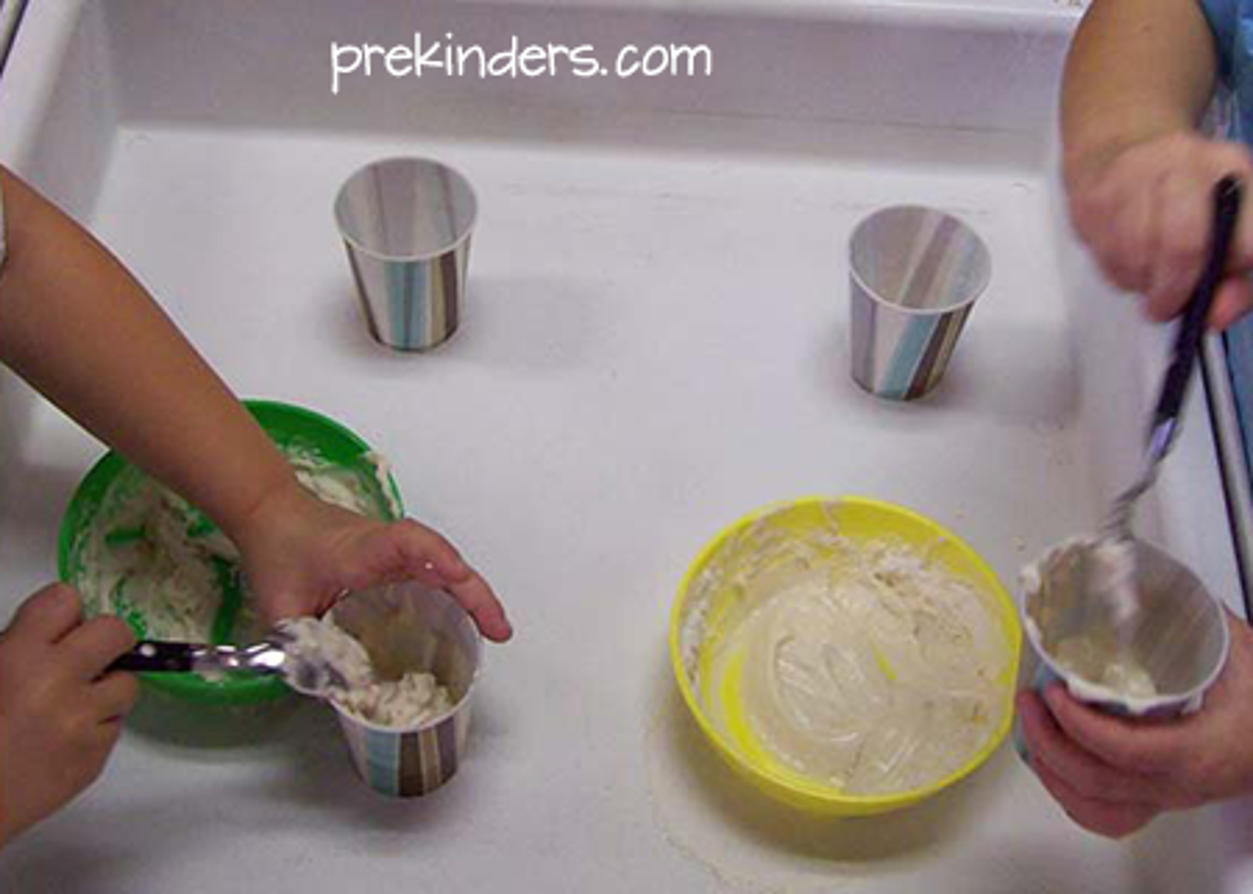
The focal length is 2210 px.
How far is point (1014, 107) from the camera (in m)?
1.101
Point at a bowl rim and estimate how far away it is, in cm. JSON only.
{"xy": [820, 789], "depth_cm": 87.5}
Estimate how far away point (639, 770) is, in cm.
91.6
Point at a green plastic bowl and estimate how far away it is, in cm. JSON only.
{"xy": [288, 438], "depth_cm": 97.5}
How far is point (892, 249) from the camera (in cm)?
103.4
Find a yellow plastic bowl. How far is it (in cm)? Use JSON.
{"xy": [856, 530], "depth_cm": 96.3}
